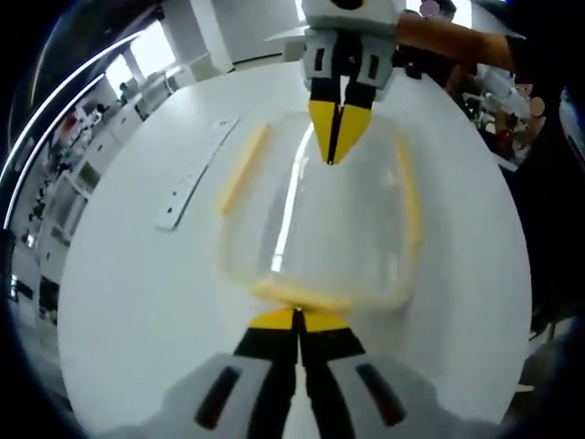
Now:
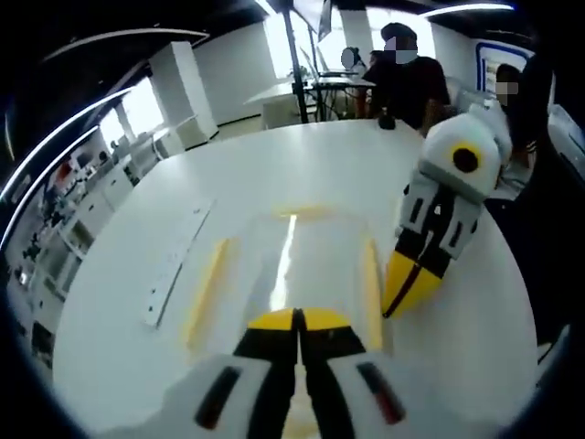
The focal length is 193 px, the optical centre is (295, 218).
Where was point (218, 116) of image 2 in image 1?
[233, 55]
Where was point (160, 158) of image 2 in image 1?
[172, 92]
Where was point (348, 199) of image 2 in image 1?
[375, 121]
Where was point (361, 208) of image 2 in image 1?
[386, 130]
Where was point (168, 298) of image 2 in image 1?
[190, 197]
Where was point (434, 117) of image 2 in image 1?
[460, 83]
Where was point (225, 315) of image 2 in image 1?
[253, 205]
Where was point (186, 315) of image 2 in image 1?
[210, 210]
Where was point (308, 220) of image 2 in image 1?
hidden
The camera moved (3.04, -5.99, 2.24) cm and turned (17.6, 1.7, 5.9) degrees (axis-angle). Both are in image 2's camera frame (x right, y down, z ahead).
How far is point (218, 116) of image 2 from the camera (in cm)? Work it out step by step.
Same point in image 1: (233, 55)
Lens distortion: too large to triangulate
Estimated depth ≈ 422.1 cm
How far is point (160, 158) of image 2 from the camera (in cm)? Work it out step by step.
Same point in image 1: (172, 92)
Lens distortion: too large to triangulate
Estimated depth ≈ 209.6 cm
